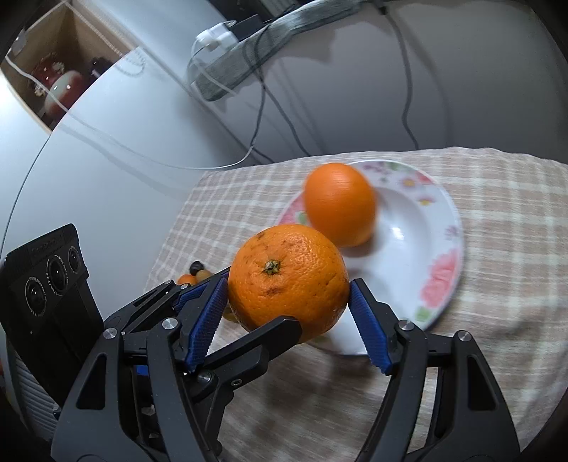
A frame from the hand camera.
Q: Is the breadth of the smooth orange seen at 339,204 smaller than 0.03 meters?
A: no
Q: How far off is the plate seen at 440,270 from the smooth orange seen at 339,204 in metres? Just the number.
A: 0.094
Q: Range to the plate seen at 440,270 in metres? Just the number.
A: 0.127
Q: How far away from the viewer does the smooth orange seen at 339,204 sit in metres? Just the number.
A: 0.163
